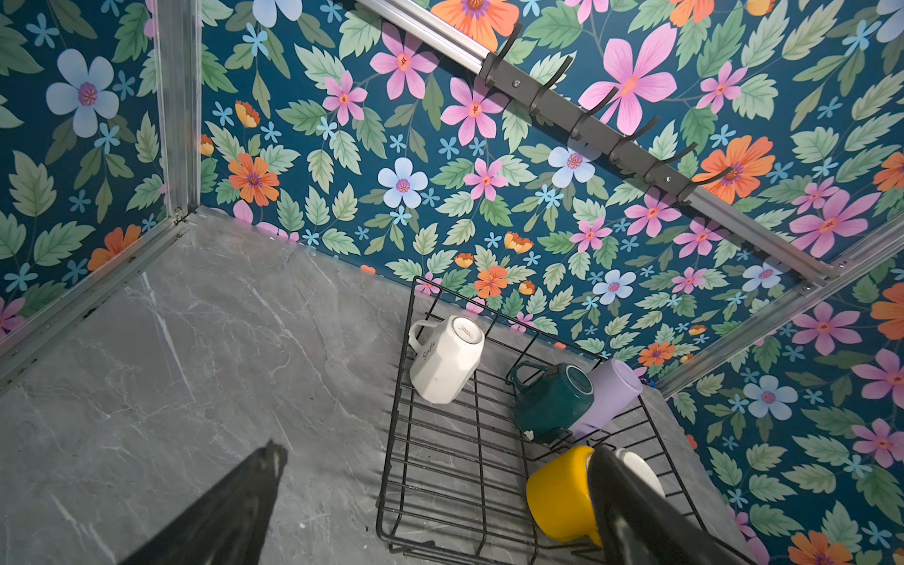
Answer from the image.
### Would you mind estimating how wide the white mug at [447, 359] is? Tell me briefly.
Best guess: 9.6 centimetres.

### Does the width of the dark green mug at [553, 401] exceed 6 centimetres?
yes

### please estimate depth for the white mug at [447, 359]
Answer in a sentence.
That's 42.1 centimetres.

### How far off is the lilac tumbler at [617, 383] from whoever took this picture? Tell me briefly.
Depth: 49.0 centimetres.

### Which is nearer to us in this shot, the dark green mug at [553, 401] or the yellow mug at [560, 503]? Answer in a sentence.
Pretty sure it's the yellow mug.

